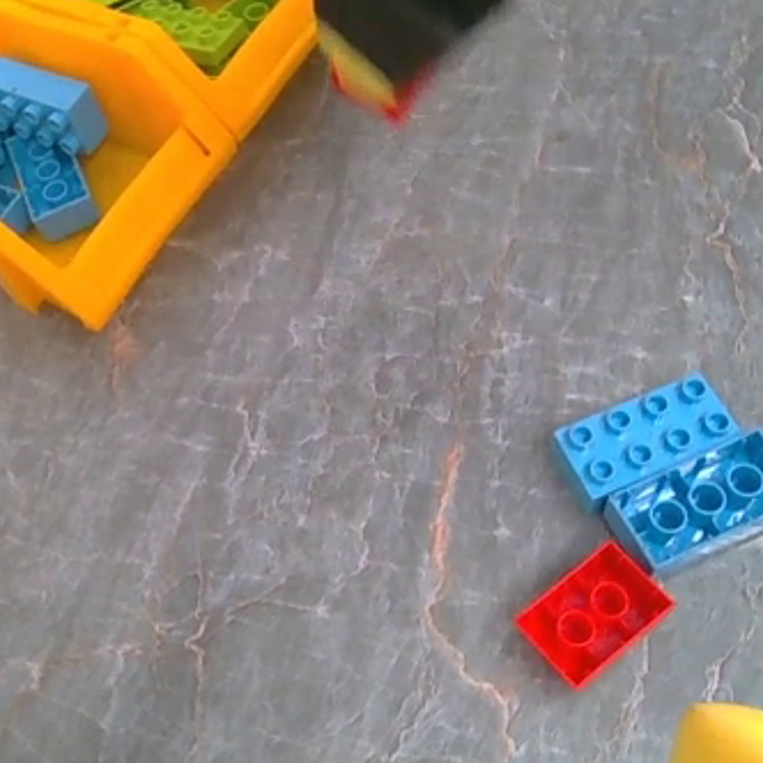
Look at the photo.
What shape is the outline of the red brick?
It is rectangular.
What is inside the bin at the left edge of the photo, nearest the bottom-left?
Blue toy bricks
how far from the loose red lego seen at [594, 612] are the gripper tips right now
Approx. 25.6 centimetres.
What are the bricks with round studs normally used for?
Building toy structures
